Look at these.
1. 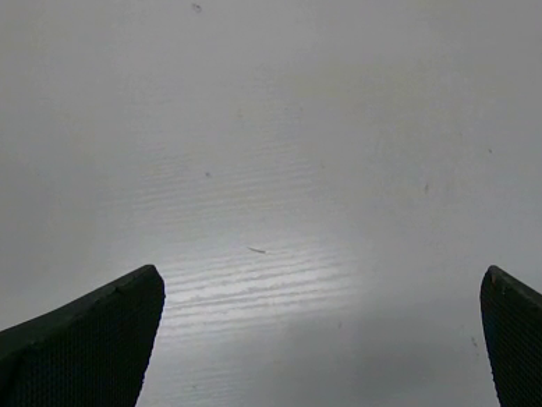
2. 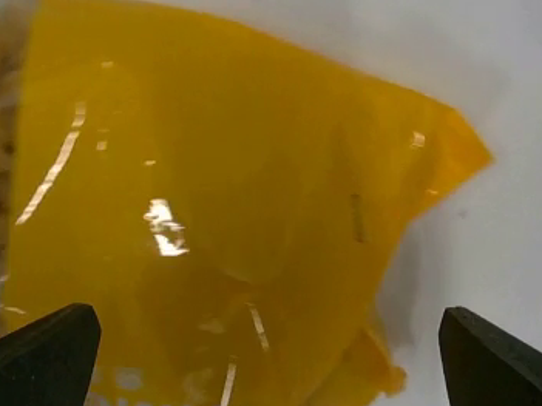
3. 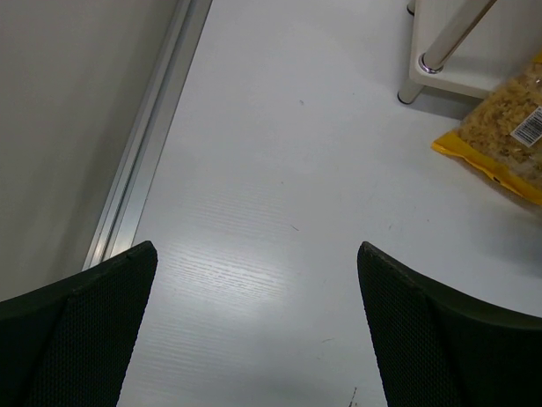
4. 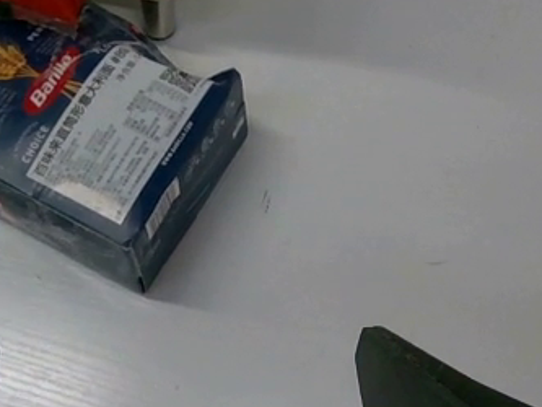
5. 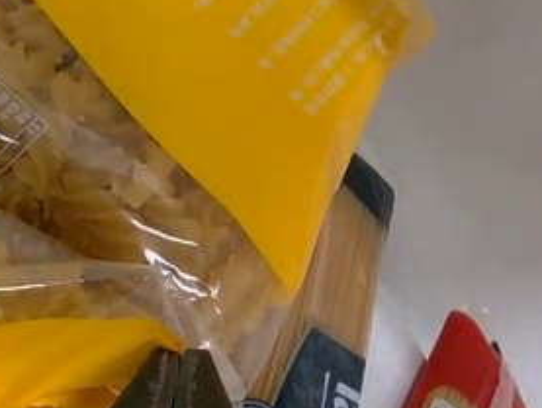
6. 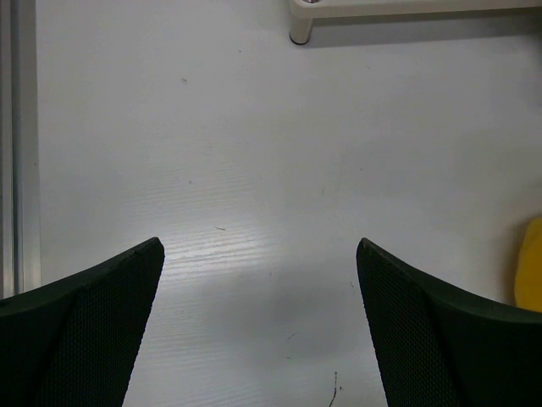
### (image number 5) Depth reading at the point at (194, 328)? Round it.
Looks like 16 cm.

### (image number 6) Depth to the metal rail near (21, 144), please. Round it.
I'd say 34 cm.

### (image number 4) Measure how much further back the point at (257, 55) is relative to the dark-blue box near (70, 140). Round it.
13 cm farther.

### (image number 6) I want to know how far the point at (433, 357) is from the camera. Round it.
It's 8 cm away.

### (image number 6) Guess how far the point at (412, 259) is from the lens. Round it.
35 cm from the camera.

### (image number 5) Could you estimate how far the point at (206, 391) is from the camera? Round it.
Roughly 11 cm.

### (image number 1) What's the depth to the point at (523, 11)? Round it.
37 cm or so.

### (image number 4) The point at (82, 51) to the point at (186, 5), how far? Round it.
Estimated: 15 cm.

